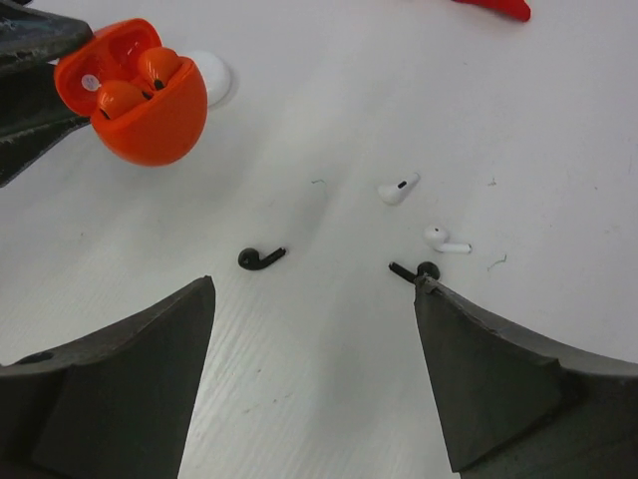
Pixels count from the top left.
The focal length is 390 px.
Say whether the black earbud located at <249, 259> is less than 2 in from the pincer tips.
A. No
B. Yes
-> A
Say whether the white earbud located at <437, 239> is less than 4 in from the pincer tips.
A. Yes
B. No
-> B
